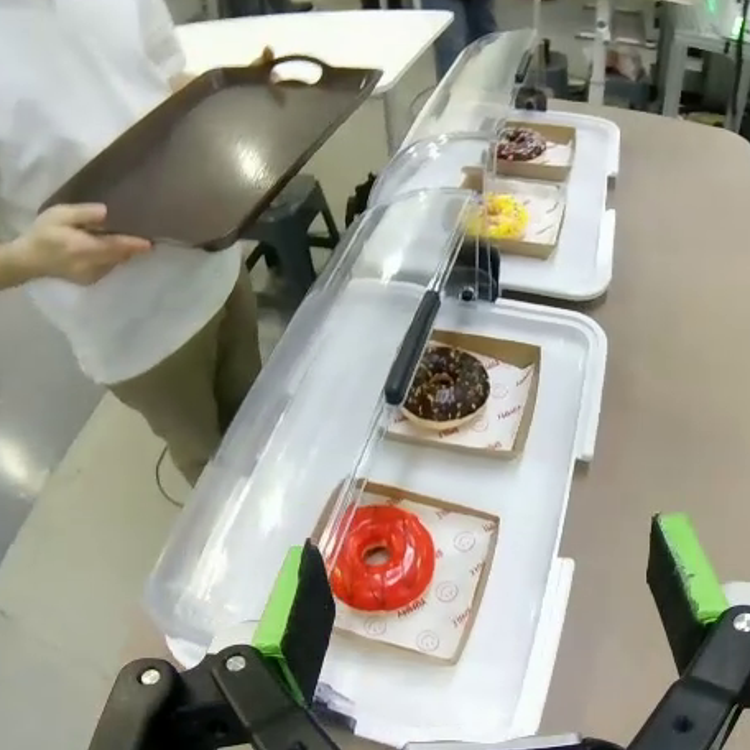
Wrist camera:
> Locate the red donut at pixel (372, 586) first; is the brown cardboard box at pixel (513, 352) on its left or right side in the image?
right
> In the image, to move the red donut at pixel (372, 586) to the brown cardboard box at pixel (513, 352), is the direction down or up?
up
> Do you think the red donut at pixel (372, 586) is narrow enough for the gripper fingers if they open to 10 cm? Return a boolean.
true
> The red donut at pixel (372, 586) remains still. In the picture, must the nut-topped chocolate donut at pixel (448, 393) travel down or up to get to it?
down
